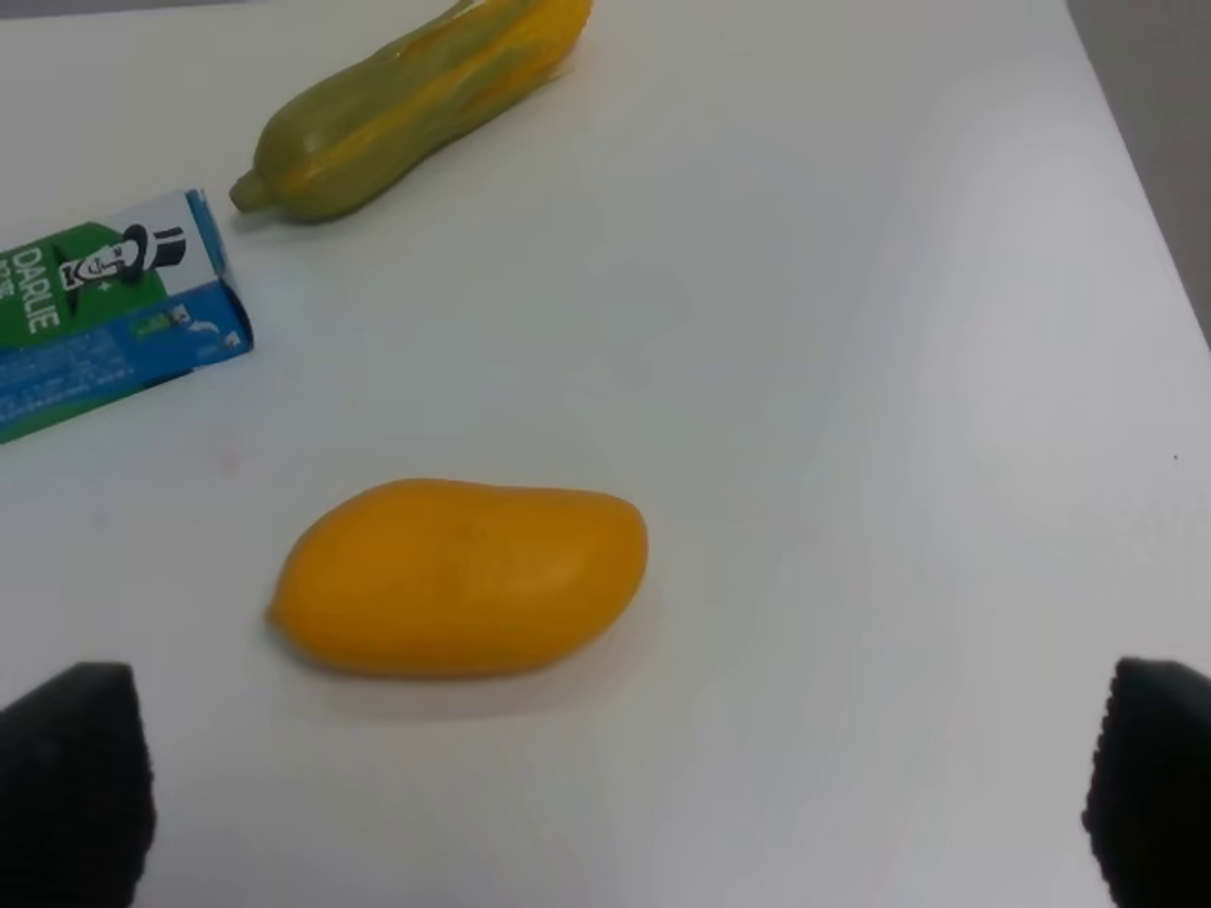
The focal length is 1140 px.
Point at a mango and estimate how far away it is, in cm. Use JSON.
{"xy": [458, 577], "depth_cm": 34.9}
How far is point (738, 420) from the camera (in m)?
0.44
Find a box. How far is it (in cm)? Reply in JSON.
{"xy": [114, 313], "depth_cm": 44.1}
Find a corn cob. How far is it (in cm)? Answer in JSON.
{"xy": [407, 104], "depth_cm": 50.5}
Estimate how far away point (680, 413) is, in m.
0.45
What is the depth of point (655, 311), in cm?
48.0
